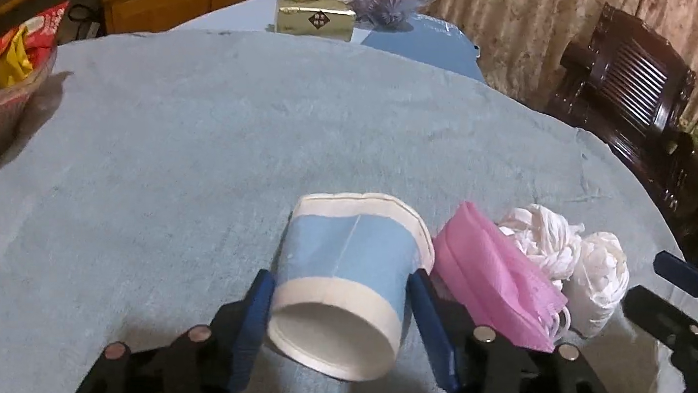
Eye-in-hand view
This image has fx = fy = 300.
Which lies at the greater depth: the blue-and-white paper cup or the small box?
The small box
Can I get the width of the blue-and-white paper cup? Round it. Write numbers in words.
Five centimetres
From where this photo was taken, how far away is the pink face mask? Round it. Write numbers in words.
Twelve centimetres
